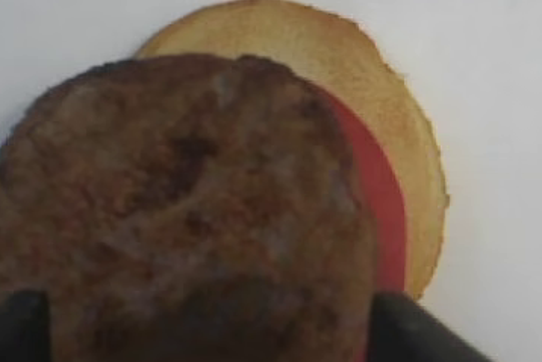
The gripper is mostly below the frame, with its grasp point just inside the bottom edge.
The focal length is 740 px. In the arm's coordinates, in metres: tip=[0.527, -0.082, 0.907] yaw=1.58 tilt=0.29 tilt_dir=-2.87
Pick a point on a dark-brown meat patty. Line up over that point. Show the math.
Dark-brown meat patty: pixel (171, 249)
Going straight down, the gripper lands at: (220, 297)
Error right in the picture ≈ -0.011 m
Error up in the picture ≈ 0.010 m
Picture right, in the arm's axes = (cos(yaw), sin(yaw)) = (cos(1.58), sin(1.58)) = (-0.009, 1.000)
Picture up, in the arm's axes = (-sin(yaw), cos(yaw)) = (-1.000, -0.009)
Move = error right × picture right + error up × picture up = -0.011 × (-0.009, 1.000) + 0.010 × (-1.000, -0.009) = (-0.010, -0.011) m
Target = tip + move = (0.527, -0.082) + (-0.010, -0.011) = (0.517, -0.093) m
Length of the move = √((-0.010)² + (-0.011)²) = 0.015 m
Already lined up (within 0.02 m)? 0.015 < 0.02, so yes
